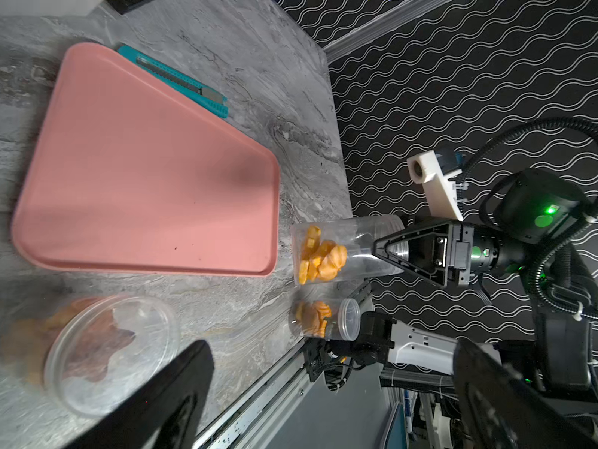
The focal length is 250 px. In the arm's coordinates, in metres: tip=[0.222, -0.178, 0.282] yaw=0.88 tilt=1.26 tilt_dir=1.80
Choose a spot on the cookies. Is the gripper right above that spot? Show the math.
Cookies: at (321, 258)
Spot straight below the gripper: (131, 343)
Error right in the image ≈ 0.127 m
Error up in the image ≈ 0.068 m
Image right, in the arm's axes = (cos(yaw), sin(yaw)) = (cos(0.88), sin(0.88)) = (0.637, 0.771)
Image up, in the arm's axes = (-sin(yaw), cos(yaw)) = (-0.771, 0.637)
Move = error right × image right + error up × image up = 0.127 × (0.637, 0.771) + 0.068 × (-0.771, 0.637) = (0.028, 0.141) m
New position = tip + move = (0.222, -0.178) + (0.028, 0.141) = (0.250, -0.037) m
Length of the move = √(0.028² + 0.141²) = 0.144 m
Lined up (within 0.02 m)? 0.144 ≥ 0.02, so no
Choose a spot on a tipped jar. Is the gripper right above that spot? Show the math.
Tipped jar: at (353, 249)
Spot straight below the gripper: (131, 343)
Error right in the image ≈ 0.155 m
Error up in the image ≈ 0.081 m
Image right, in the arm's axes = (cos(yaw), sin(yaw)) = (cos(0.88), sin(0.88)) = (0.637, 0.771)
Image up, in the arm's axes = (-sin(yaw), cos(yaw)) = (-0.771, 0.637)
Move = error right × image right + error up × image up = 0.155 × (0.637, 0.771) + 0.081 × (-0.771, 0.637) = (0.036, 0.171) m
New position = tip + move = (0.222, -0.178) + (0.036, 0.171) = (0.258, -0.007) m
Length of the move = √(0.036² + 0.171²) = 0.175 m
Lined up (within 0.02 m)? 0.175 ≥ 0.02, so no
